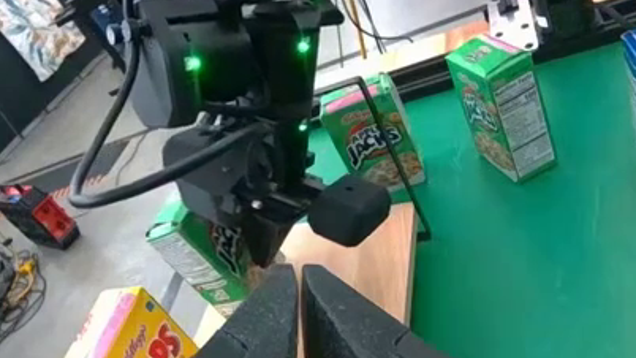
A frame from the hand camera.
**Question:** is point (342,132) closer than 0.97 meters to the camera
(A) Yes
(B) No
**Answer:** (A) Yes

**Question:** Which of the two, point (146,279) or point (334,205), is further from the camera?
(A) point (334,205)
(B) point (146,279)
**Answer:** (B) point (146,279)

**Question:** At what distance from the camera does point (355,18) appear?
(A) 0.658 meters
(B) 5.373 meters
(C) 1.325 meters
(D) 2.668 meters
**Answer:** (C) 1.325 meters

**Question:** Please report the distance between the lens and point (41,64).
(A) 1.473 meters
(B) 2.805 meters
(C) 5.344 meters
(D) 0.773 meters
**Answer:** (C) 5.344 meters

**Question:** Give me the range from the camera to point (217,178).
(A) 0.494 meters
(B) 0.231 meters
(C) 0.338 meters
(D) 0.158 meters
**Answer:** (C) 0.338 meters

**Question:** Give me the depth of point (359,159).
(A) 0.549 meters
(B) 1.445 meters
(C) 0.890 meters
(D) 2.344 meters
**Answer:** (A) 0.549 meters

